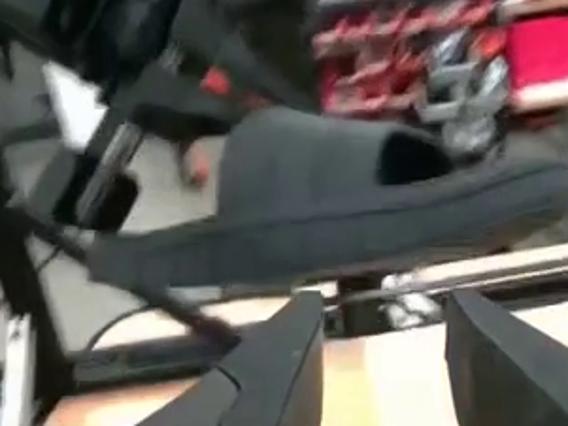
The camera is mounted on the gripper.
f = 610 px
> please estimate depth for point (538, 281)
69.9 centimetres.
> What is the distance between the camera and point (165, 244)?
26.8 centimetres.
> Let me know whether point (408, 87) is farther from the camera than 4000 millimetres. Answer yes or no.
No.
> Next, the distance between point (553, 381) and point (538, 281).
68.8 centimetres.
